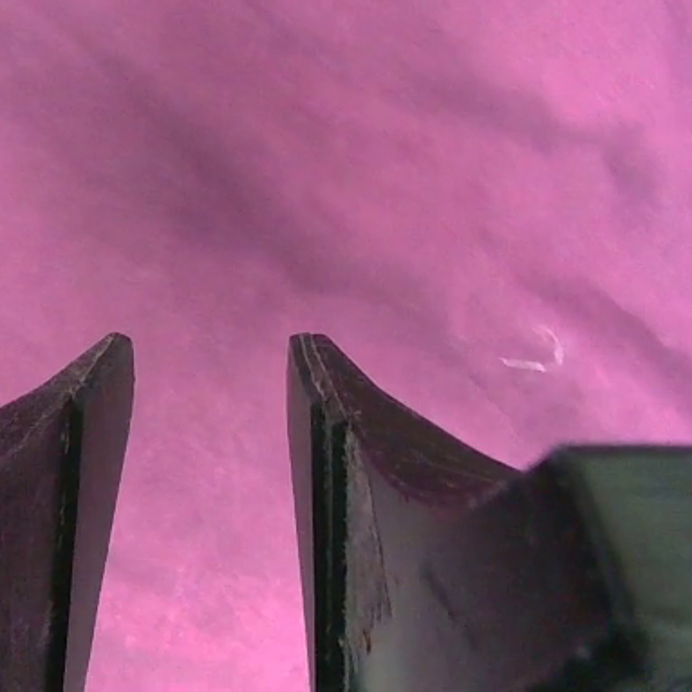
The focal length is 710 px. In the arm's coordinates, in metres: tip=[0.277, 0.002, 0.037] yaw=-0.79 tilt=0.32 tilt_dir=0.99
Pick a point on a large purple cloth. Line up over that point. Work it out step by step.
Large purple cloth: pixel (445, 96)
Where the gripper would land: (217, 281)
Error right in the image ≈ 0.046 m
Error up in the image ≈ 0.048 m
Image right, in the arm's axes = (cos(yaw), sin(yaw)) = (cos(-0.79), sin(-0.79)) = (0.704, -0.710)
Image up, in the arm's axes = (-sin(yaw), cos(yaw)) = (0.710, 0.704)
Move = error right × image right + error up × image up = 0.046 × (0.704, -0.710) + 0.048 × (0.710, 0.704) = (0.066, 0.001) m
Target = tip + move = (0.277, 0.002) + (0.066, 0.001) = (0.343, 0.003) m
Length of the move = √(0.066² + 0.001²) = 0.066 m
Lined up before moving (within 0.02 m)? 0.066 ≥ 0.02, so no
